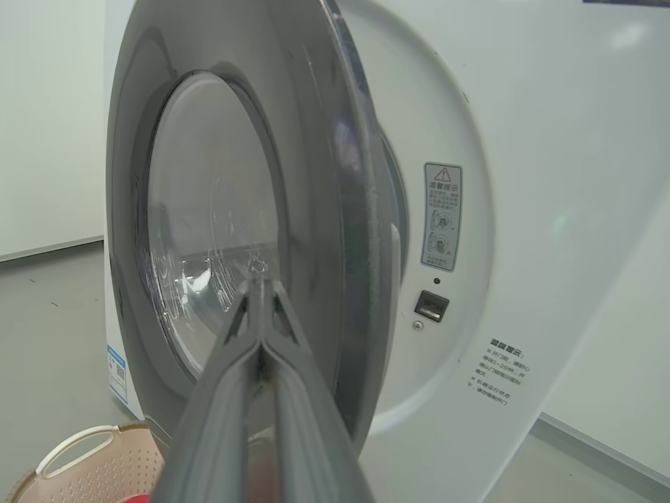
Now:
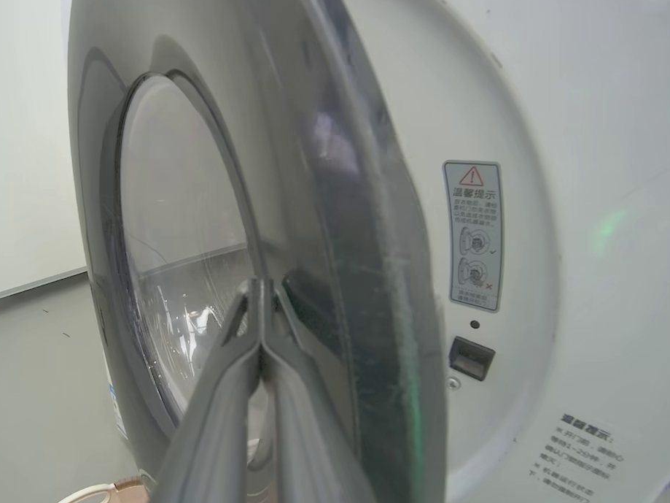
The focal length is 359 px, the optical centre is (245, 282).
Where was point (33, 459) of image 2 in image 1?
[27, 412]
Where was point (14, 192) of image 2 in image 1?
[13, 161]
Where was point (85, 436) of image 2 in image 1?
[77, 395]
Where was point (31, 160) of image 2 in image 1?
[33, 132]
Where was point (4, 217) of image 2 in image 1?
[1, 185]
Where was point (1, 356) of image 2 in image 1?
out of view
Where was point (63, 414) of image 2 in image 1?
[54, 375]
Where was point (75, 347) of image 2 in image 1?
[63, 316]
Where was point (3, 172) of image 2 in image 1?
[4, 141]
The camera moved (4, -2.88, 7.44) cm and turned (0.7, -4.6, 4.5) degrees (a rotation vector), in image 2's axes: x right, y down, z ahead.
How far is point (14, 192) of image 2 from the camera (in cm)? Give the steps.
Match in image 1: (13, 161)
Lens distortion: small
With the camera's turn undone = (13, 161) rotated by (-0.7, 4.6, -4.5) degrees = (45, 188)
Shift in x = 45 - 14 = 31 px
Pixels from centre = 45 - 245 = -200 px
Depth = (focal length * move right - pixels from centre * move ahead) / shift = (359 * 4 - (-200) * 7.44) / 31 = (1436 - (-1488)) / 31 = 2924 / 31 = 94.3 cm
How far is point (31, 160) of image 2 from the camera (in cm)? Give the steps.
Match in image 1: (33, 132)
Lens distortion: small
With the camera's turn undone = (33, 132) rotated by (-0.7, 4.6, -4.5) degrees = (61, 159)
Shift in x = 61 - 31 = 30 px
Pixels from centre = 61 - 245 = -184 px
Depth = (focal length * move right - pixels from centre * move ahead) / shift = (359 * 4 - (-184) * 7.44) / 30 = (1436 - (-1368.96)) / 30 = 2804.96 / 30 = 93.5 cm
